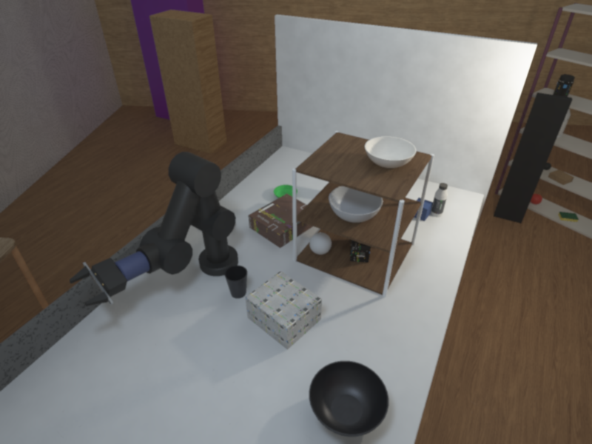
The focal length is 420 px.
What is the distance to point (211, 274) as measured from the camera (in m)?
1.349

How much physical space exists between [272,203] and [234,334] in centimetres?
56.1

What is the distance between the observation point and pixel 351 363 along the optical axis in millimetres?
1031

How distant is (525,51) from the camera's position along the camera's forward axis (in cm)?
138.4

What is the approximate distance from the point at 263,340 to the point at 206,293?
0.257m

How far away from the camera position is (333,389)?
103.0cm

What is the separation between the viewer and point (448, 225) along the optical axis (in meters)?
1.564

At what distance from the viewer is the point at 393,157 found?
4.062ft

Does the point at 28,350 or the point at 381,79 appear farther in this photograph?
the point at 381,79

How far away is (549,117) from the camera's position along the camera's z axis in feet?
7.370

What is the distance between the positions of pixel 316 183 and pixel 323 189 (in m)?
0.371

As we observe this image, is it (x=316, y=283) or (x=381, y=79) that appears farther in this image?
(x=381, y=79)

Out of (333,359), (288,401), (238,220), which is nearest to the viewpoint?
(288,401)

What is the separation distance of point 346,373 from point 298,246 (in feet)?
1.746

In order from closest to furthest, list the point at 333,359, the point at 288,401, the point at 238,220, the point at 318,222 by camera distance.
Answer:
the point at 288,401 < the point at 333,359 < the point at 318,222 < the point at 238,220

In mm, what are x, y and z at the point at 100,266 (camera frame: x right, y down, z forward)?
(-485, 109, 1036)

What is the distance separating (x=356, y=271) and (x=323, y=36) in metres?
0.958

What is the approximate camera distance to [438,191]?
1551 millimetres

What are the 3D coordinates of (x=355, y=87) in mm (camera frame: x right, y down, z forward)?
(246, -555, 1727)

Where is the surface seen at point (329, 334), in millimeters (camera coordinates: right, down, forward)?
(95, 317, 1173)

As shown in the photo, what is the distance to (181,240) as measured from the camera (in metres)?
1.137

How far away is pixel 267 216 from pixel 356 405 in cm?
72.8

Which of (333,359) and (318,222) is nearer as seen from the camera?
(333,359)
